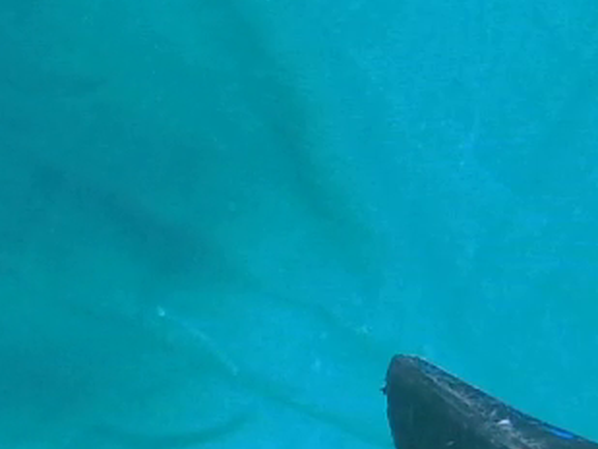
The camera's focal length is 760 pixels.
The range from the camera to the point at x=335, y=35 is 203mm.
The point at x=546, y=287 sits 244mm from the camera.
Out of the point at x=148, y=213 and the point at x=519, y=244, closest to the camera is the point at x=148, y=213.
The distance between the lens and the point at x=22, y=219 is 183mm.
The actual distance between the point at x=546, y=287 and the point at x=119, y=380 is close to 132mm.
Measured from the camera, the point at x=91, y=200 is 188mm away.
